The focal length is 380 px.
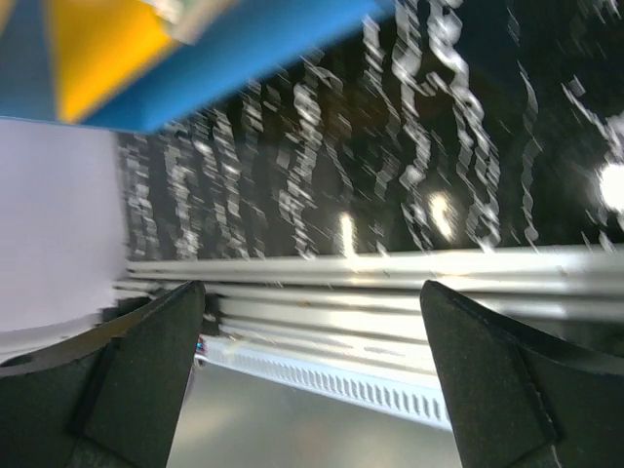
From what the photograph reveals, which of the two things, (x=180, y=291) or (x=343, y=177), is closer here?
(x=180, y=291)

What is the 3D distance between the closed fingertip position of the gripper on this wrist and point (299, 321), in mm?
355

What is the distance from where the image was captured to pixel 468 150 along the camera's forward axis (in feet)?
1.101

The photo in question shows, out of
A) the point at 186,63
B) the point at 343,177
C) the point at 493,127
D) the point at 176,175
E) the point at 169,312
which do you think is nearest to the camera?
the point at 169,312

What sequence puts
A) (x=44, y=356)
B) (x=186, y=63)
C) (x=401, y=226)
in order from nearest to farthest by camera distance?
(x=44, y=356), (x=401, y=226), (x=186, y=63)

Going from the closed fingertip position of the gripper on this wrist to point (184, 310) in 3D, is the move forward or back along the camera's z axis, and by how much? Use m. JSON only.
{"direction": "back", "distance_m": 0.023}

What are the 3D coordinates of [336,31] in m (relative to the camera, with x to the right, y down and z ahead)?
(0.022, -0.219, 0.401)

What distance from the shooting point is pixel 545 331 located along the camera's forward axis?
0.302 metres

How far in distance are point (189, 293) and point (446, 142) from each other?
29.1 cm

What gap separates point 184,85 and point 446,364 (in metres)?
0.596

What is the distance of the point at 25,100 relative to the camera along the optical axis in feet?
1.788

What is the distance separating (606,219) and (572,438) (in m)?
0.276

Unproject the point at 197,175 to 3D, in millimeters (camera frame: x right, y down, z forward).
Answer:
(-190, -101, 612)

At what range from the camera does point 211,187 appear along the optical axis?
0.589 metres

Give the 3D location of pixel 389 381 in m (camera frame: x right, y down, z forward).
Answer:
(0.079, 0.155, 0.410)

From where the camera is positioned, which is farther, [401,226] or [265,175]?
[265,175]

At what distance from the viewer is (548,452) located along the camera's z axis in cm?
7.1

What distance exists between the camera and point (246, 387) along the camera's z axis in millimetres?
579

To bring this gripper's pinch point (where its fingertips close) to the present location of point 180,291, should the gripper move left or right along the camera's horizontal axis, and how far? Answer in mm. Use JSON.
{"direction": "left", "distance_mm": 43}

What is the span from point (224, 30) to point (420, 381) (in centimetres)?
50.3

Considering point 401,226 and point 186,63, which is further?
point 186,63

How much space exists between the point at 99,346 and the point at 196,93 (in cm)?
56.1

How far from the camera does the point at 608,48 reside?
267 mm

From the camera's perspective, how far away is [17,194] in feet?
2.396

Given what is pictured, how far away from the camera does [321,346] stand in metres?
0.471

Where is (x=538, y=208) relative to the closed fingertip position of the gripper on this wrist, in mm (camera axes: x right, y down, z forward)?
(181, -44, 155)

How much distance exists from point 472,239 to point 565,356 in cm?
28.4
